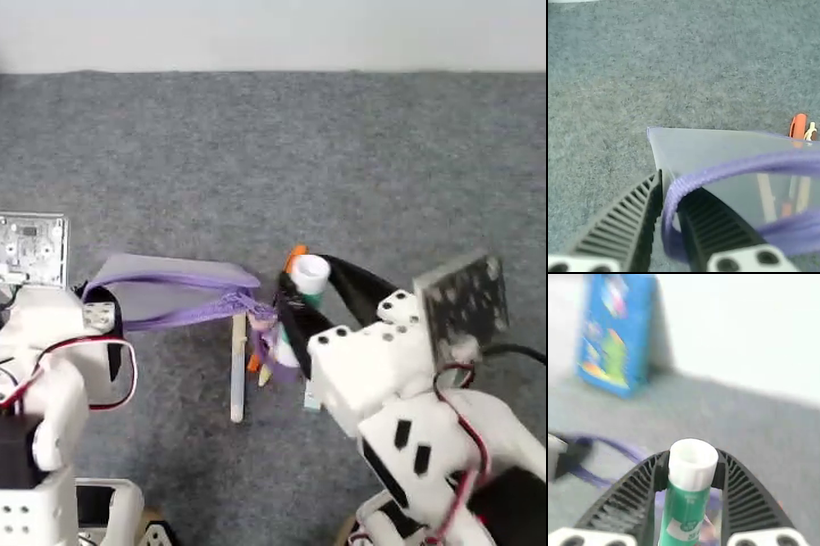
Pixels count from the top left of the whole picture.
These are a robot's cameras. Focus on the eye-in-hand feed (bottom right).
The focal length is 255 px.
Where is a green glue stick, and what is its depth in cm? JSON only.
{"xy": [687, 500], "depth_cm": 11.7}
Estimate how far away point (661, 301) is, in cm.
57.0
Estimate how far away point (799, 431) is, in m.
0.470
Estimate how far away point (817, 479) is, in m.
0.388
